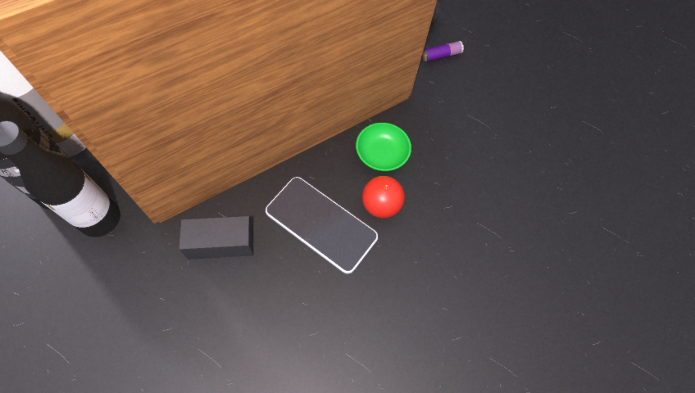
From the camera, how far is the box @ [216, 237]?
A. 64.4 cm
B. 124.5 cm
A. 64.4 cm
checking depth order, the phone @ [322, 224] or the battery @ [442, 51] nearer the camera?
A. the battery
B. the phone
B. the phone
Guess how far the bowl @ [383, 146] is from the lens.
A. 76.6 cm
B. 38.8 cm
C. 54.5 cm
A. 76.6 cm
At what distance from the camera does the spot at [257, 128] appear?
A. 18.0 cm
B. 33.8 cm
C. 63.6 cm
C. 63.6 cm
